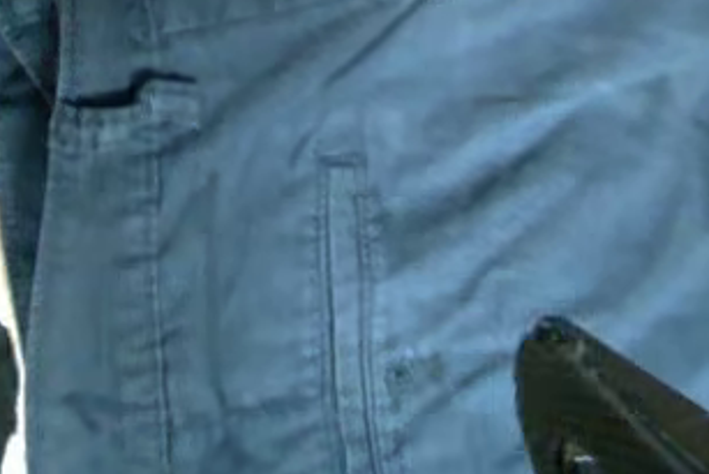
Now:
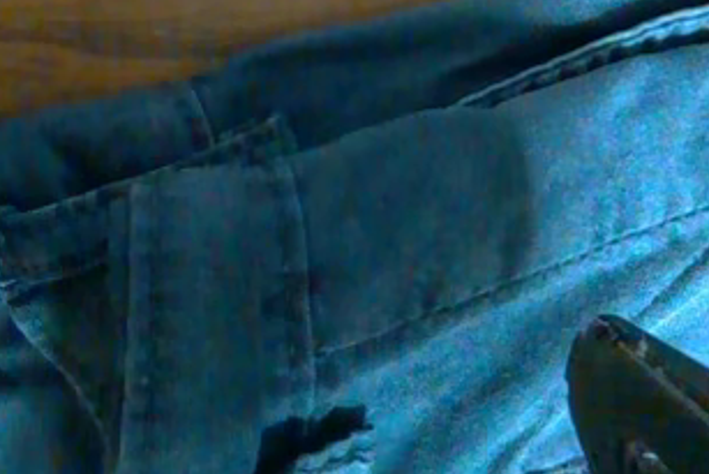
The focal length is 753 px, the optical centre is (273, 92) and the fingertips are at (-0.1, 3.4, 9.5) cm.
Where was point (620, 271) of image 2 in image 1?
[345, 16]
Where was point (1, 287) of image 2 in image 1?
[4, 31]
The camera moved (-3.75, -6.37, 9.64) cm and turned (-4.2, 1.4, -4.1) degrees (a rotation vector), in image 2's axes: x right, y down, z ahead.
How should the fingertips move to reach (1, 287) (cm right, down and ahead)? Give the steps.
Match in image 1: (4, 31)
Lens distortion: small
Corrected for the turn = (4, 31) rotated by (4.2, -1.4, 4.1) degrees = (-12, -46)
Parallax in y = -46 - 287 = -333 px
Pixels from centre = -46 - 92 = -138 px
Depth = (focal length * move down - pixels from centre * move ahead) / parallax = (753 * (-6.37) - (-138) * 9.64) / (-333) = (-4796.61 - (-1330.32)) / (-333) = -3466.29 / (-333) = 10.4 cm
Right of the camera = (x - centre x) * depth / focal length = (1 - 273) * 10.4 / 753 = -3.8 cm
Down from the camera = (y - centre y) * depth / focal length = (287 - 92) * 10.4 / 753 = 2.7 cm
Offset = (right, down, depth) - fingertips = (-3.8, 2.7, 10.4) - (-0.1, 3.4, 9.5) = (-3.7, -0.7, 0.9) cm
Between the fingers? maybe
